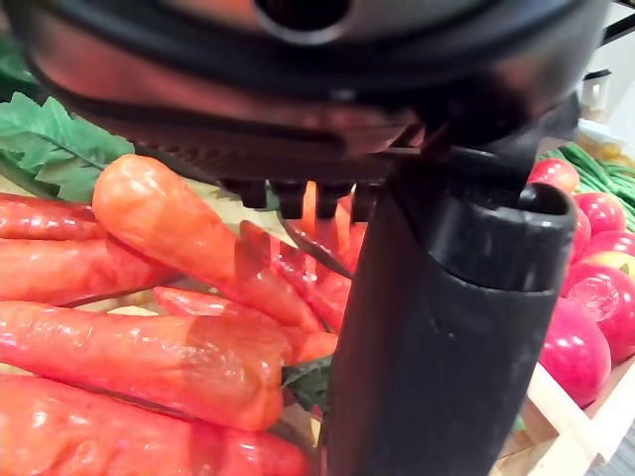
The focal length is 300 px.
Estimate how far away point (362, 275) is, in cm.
7.2
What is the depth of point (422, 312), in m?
0.05
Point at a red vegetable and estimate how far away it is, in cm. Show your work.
Pixel: (144, 203)
Edges: (101, 175), (315, 317)
Apparent span = sqrt((315 - 101)^2 + (317 - 175)^2) = 257 px
Actual span: about 12.8 cm
Distance from the camera = focal length * actual span / apparent span = 300 * 12.8 / 257 = 14.9 cm
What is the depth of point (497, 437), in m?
0.05
